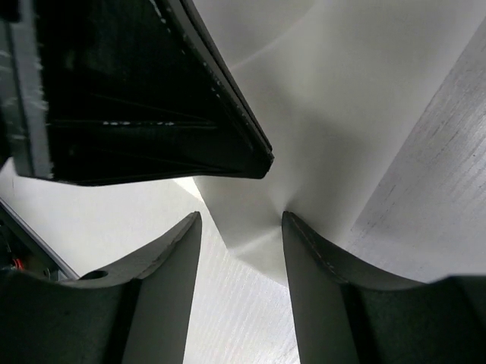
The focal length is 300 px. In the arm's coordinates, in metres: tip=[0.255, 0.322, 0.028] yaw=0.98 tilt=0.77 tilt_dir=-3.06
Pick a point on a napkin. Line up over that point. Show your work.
Napkin: at (304, 152)
Going straight down, the gripper lands at: (266, 198)
Gap right in the image ≈ 0.021 m
Gap up in the image ≈ 0.028 m
Image right, in the arm's axes = (cos(yaw), sin(yaw)) = (cos(0.98), sin(0.98)) = (0.557, 0.830)
Image up, in the arm's axes = (-sin(yaw), cos(yaw)) = (-0.830, 0.557)
Move = gap right × image right + gap up × image up = 0.021 × (0.557, 0.830) + 0.028 × (-0.830, 0.557) = (-0.012, 0.033) m
New position = tip + move = (0.255, 0.322) + (-0.012, 0.033) = (0.243, 0.355) m
Distance to move = √((-0.012)² + 0.033²) = 0.035 m
Lined up before the move (within 0.02 m)? 0.035 ≥ 0.02, so no
